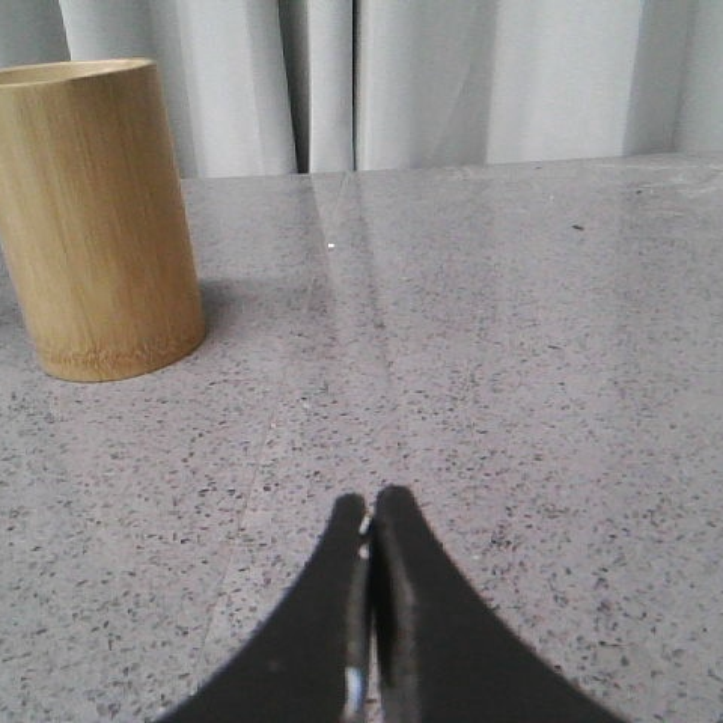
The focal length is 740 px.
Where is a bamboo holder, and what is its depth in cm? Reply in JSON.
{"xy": [82, 217], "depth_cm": 30.1}
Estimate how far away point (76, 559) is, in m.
0.233
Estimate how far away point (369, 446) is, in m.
0.278
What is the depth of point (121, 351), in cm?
33.1
